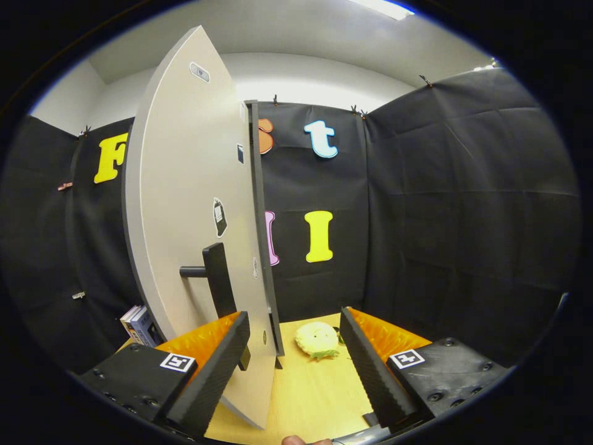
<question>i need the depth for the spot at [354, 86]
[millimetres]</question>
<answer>1167 millimetres.</answer>
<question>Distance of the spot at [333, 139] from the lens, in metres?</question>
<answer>1.095 metres.</answer>
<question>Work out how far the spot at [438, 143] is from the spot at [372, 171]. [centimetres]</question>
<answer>49.9 centimetres.</answer>
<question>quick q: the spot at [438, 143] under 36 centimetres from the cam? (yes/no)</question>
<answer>No.</answer>
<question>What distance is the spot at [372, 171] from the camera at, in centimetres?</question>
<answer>114.4 centimetres.</answer>
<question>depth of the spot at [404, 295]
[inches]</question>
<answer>36.9 inches.</answer>
